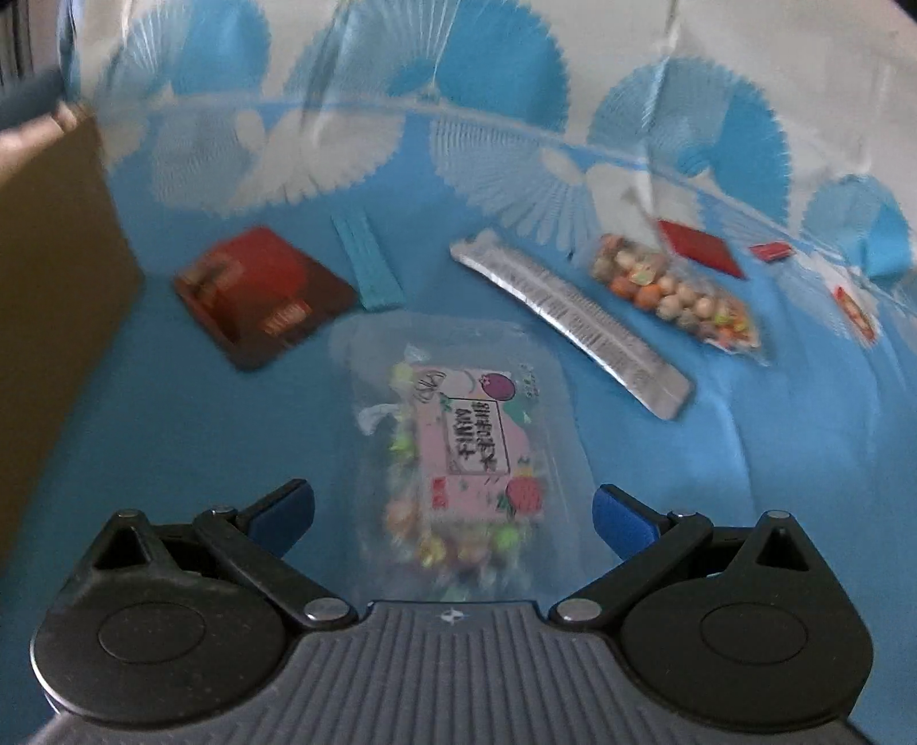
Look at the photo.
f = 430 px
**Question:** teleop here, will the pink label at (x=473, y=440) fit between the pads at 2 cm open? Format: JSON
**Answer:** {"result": false}

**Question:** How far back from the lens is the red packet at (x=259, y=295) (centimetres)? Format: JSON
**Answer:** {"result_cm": 22}

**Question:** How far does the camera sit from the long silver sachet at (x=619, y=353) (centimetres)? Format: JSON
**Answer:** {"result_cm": 22}

